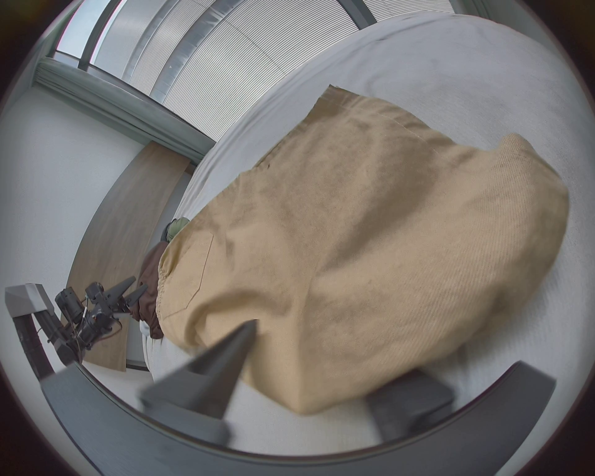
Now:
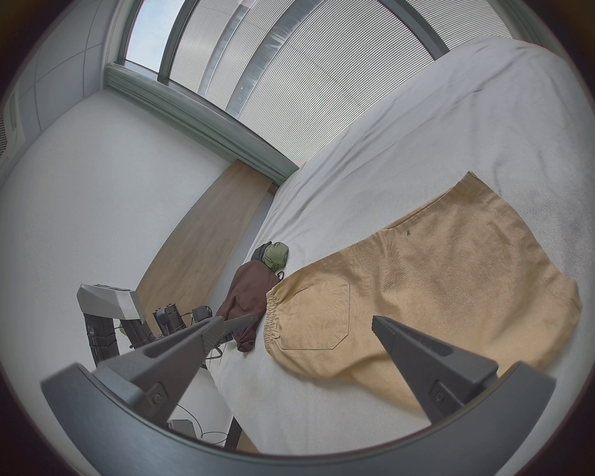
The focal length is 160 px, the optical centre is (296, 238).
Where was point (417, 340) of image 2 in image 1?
on the gripper
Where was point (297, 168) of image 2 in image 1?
[214, 144]
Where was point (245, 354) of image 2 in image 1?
[161, 341]
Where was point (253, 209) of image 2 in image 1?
[169, 191]
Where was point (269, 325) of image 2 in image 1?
[159, 300]
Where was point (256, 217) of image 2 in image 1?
[172, 200]
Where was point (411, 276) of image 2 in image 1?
[259, 207]
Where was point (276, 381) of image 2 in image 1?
[177, 362]
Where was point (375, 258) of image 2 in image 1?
[232, 200]
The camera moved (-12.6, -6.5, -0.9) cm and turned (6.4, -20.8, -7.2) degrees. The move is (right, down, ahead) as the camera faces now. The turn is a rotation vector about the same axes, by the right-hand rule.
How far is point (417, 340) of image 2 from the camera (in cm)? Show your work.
In image 1: it moves with the camera, so can't triangulate
Estimated depth ≈ 5.3 cm
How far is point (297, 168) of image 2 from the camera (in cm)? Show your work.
In image 1: (214, 144)
Lens distortion: too large to triangulate
Estimated depth ≈ 130.9 cm
